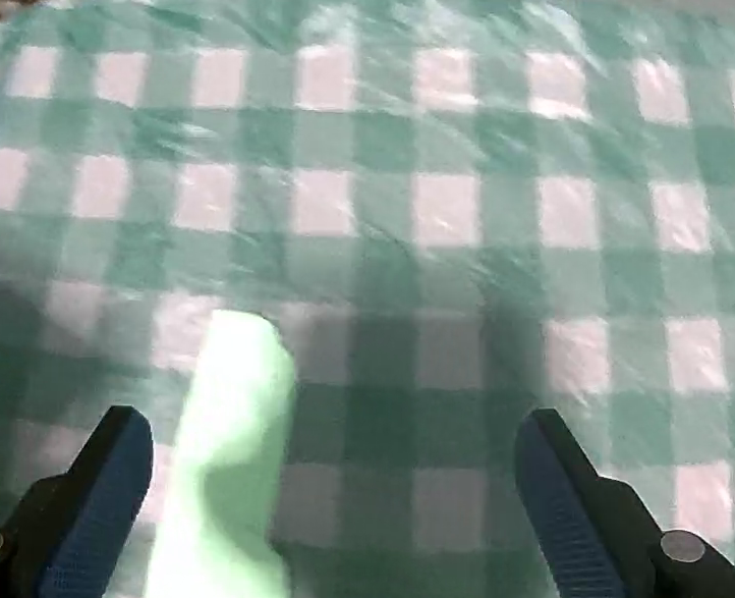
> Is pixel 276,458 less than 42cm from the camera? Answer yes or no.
Yes
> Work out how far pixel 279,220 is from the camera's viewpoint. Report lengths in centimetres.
The camera is 29.0cm from pixel 279,220.
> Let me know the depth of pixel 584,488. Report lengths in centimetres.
Looks like 9.1cm.
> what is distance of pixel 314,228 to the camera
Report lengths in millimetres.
The camera is 289mm from pixel 314,228.
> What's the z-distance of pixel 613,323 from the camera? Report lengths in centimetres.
Its depth is about 27.1cm.
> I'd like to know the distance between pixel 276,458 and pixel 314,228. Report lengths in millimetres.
Around 106mm.
